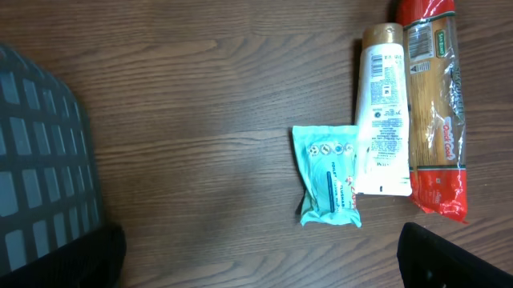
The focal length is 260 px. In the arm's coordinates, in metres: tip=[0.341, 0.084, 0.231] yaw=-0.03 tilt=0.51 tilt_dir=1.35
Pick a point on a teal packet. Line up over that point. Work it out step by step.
Teal packet: pixel (325, 143)
Spot straight below the gripper: (236, 179)
Error right in the image ~ 0.108 m
Error up in the image ~ 0.047 m
Image right, in the arm's axes = (cos(yaw), sin(yaw)) = (cos(-0.03), sin(-0.03)) = (1.000, -0.030)
Image up, in the arm's axes = (-sin(yaw), cos(yaw)) = (0.030, 1.000)
Move = error right * image right + error up * image up = 0.108 * (1.000, -0.030) + 0.047 * (0.030, 1.000) = (0.109, 0.044) m
New position = tip + move = (0.341, 0.084) + (0.109, 0.044) = (0.450, 0.128) m
Distance to move = sqrt(0.109**2 + 0.044**2) = 0.118 m
Lined up before the move (within 0.02 m)? 0.118 >= 0.02, so no
